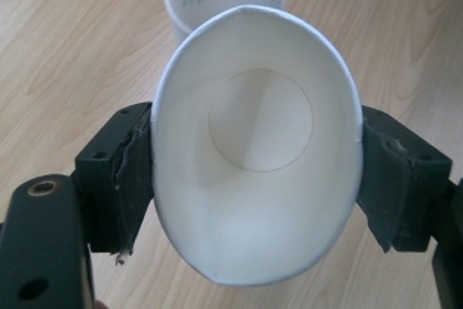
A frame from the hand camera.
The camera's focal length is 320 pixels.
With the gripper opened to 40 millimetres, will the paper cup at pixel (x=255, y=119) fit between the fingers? no
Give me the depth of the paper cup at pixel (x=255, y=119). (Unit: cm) 11.6 centimetres
